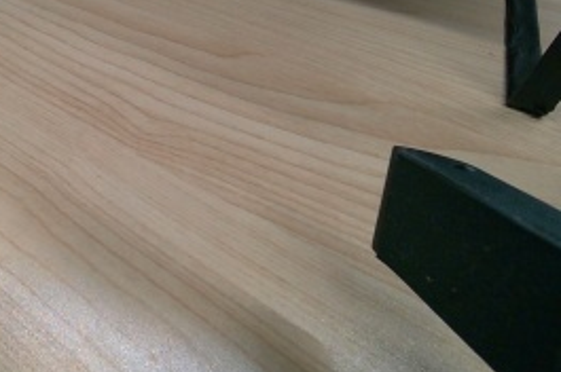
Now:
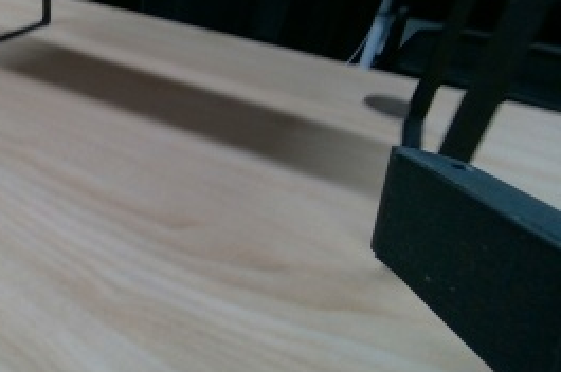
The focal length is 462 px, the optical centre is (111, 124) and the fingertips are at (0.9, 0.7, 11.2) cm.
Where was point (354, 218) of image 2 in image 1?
[456, 56]
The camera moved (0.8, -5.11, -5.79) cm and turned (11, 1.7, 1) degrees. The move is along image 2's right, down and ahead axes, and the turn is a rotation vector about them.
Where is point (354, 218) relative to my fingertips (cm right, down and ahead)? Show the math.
Match in image 1: (456, 56)
Lens distortion: small
With the camera's turn undone = (456, 56) rotated by (-11, -1.7, -1) degrees = (431, 140)
Shift in y = 140 - 218 = -78 px
Pixels from centre = 140 - 124 = 16 px
Depth = (focal length · move down - pixels from centre · move ahead) / shift = (462 · (-5.11) - 16 · (-5.79)) / (-78) = (-2360.82 - (-92.64)) / (-78) = -2268.18 / (-78) = 29.1 cm
Right of the camera = (x - centre x) · depth / focal length = (354 - 111) · 29.1 / 462 = 15.3 cm
Down from the camera = (y - centre y) · depth / focal length = (218 - 124) · 29.1 / 462 = 5.9 cm
Offset = (right, down, depth) - fingertips = (15.3, 5.9, 29.1) - (0.9, 0.7, 11.2) = (14.4, 5.2, 17.9) cm
Between the fingers? no
